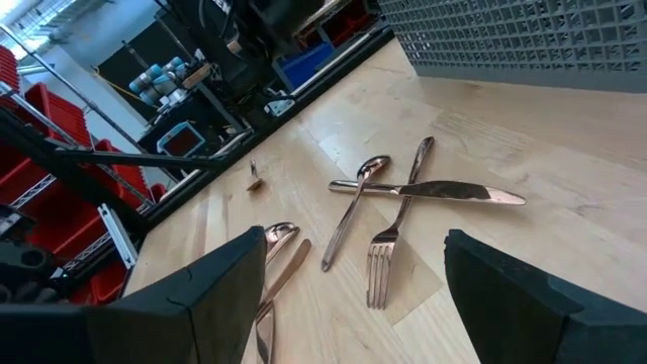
Operator: If you ran np.flipud on the photo, which side would the handle at [426, 146] appear on, right or left?
Robot: Right
Operator: Sorting the spoon at [378, 161] and the fork at [382, 243] by pixel row counted from the top, smallest first, which ends up first in the list: the spoon at [378, 161] or the fork at [382, 243]?
Robot: The spoon
